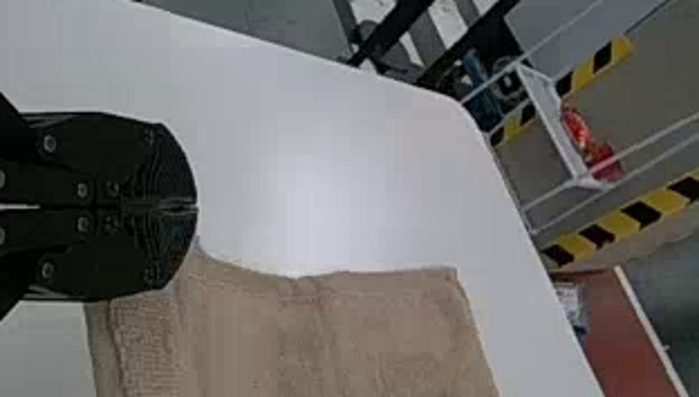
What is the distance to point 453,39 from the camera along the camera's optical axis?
2.970 metres

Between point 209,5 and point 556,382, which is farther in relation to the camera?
point 209,5

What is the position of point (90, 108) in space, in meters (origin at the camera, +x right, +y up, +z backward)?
(-0.154, 0.053, -0.291)

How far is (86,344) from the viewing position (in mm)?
226

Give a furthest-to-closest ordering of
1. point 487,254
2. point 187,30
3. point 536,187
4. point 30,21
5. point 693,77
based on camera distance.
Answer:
1. point 536,187
2. point 693,77
3. point 487,254
4. point 187,30
5. point 30,21

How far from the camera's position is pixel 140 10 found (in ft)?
1.166

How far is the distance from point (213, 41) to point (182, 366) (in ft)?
0.843

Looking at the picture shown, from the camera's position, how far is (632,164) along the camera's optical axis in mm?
1821

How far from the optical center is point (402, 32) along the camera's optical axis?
2239 millimetres

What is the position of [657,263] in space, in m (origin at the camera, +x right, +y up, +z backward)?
(2.089, -0.441, -3.218)

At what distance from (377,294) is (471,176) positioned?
228 mm

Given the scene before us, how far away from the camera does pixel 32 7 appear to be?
30.3 centimetres

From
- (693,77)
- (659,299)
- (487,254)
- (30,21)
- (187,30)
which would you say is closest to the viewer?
(30,21)

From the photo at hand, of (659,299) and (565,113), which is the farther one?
(659,299)

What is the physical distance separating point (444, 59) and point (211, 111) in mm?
1827

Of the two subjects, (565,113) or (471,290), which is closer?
(471,290)

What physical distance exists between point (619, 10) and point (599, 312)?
4.561 ft

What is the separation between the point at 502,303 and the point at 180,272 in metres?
0.293

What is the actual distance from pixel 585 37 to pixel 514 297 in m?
1.973

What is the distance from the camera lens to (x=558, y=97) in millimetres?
2113

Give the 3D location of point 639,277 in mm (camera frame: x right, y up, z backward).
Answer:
(1771, -479, -2899)

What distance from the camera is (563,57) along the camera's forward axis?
83.42 inches

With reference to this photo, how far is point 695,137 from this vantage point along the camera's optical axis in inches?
63.93
